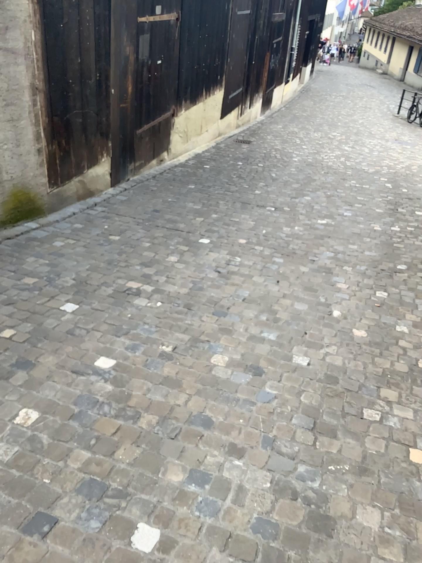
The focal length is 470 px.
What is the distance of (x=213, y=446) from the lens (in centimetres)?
196

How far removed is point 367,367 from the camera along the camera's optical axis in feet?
8.63

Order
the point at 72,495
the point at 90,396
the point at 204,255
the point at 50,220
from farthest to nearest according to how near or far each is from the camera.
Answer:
the point at 50,220
the point at 204,255
the point at 90,396
the point at 72,495

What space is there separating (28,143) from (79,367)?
2.41 metres

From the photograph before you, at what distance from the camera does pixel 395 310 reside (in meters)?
3.32

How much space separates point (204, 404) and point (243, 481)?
473mm

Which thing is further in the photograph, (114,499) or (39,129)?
(39,129)

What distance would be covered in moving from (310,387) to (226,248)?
6.66ft

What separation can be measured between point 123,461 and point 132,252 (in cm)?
230

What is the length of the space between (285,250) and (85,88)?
251cm

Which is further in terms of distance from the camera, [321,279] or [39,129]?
[39,129]

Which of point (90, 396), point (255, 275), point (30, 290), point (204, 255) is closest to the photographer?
point (90, 396)

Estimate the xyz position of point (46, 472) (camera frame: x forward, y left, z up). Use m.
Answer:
(1.75, 0.61, -0.73)

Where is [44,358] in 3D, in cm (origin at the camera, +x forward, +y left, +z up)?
(242, 85, -43)

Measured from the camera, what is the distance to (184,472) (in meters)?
1.81

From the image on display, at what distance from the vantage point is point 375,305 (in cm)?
338

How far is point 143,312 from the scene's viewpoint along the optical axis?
2.99 meters

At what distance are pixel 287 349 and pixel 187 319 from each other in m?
0.66

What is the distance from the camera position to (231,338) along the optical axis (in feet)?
9.16

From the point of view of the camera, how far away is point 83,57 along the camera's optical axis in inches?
175

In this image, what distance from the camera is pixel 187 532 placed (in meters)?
1.59

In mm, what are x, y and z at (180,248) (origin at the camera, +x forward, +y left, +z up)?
(4121, 261, 235)

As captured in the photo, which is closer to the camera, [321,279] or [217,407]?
[217,407]
